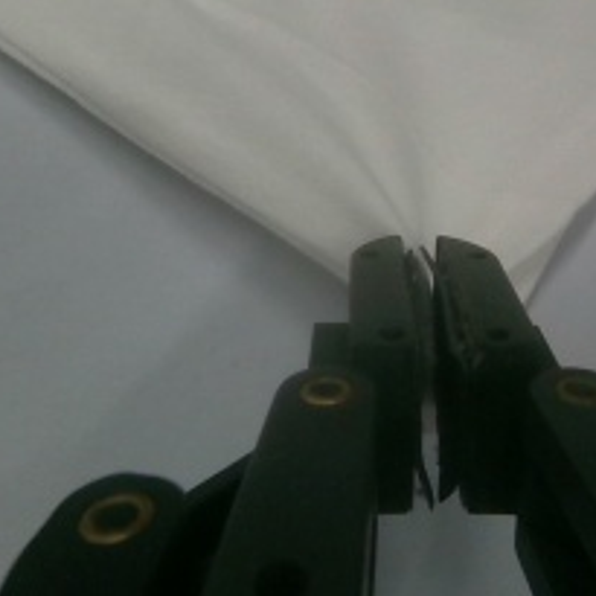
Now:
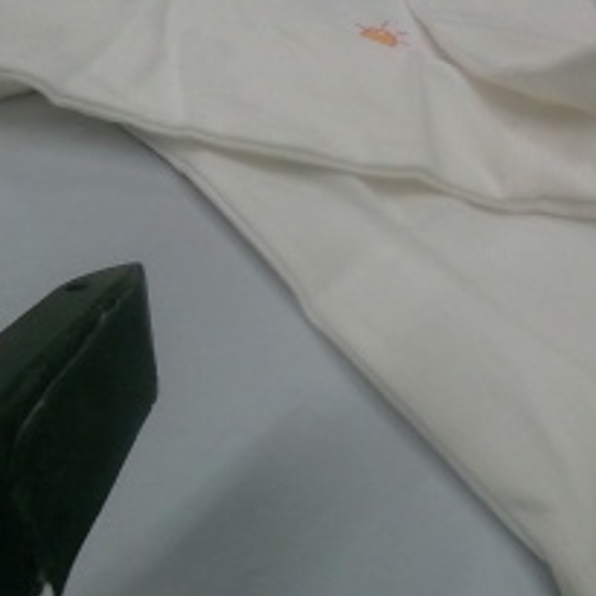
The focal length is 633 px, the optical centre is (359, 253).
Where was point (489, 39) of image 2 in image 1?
out of view
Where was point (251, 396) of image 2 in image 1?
[175, 380]
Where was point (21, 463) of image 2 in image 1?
on the gripper
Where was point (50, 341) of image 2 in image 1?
on the gripper
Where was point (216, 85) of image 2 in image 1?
out of view
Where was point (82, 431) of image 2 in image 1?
on the gripper
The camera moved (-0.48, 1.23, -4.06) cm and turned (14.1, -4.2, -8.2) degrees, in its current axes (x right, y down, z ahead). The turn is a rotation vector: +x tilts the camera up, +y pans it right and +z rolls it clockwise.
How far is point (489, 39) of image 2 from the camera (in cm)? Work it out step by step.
In image 1: out of view, so can't triangulate
Depth by eye ≈ 26.7 cm
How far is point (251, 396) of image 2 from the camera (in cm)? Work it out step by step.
In image 1: (175, 380)
Lens distortion: small
Corrected for the turn = (175, 380) rotated by (-14.1, 4.2, 8.2) degrees = (183, 522)
Disparity in y = 522 − 396 = 126 px
Pixels from centre = 522 − 253 = 269 px
Depth = (focal length × move down − pixels from centre × move ahead) ÷ disparity = (633 × 1.23 − 269 × (-4.06)) ÷ 126 = (778.59 − (-1092.14)) ÷ 126 = 1870.73 ÷ 126 = 14.8 cm
